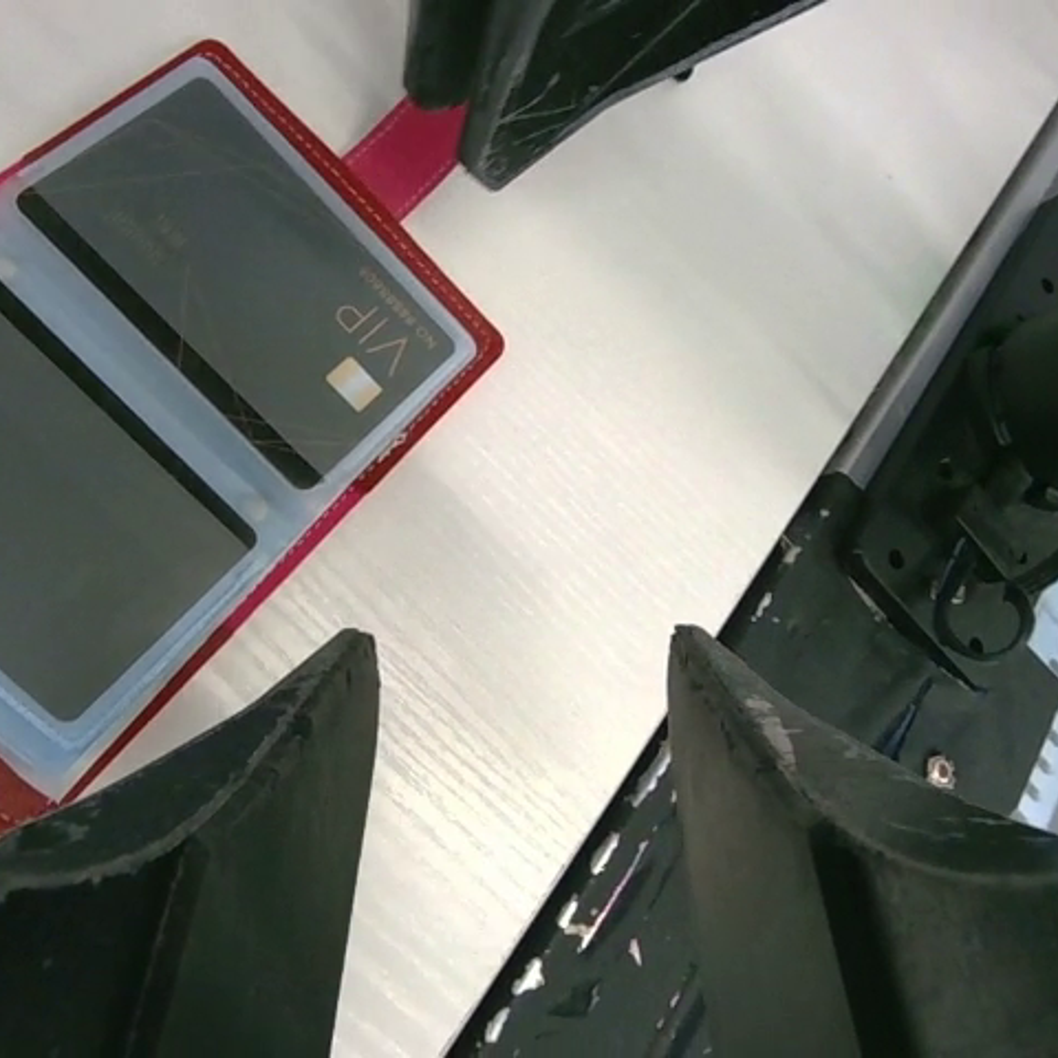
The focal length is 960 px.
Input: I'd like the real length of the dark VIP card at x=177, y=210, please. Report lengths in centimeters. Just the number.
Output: 8.5
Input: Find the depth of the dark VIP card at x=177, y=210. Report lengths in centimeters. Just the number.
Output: 21.1
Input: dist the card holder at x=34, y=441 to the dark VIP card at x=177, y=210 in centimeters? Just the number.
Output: 6.1
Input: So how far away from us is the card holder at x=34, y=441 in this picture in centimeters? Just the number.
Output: 18.9
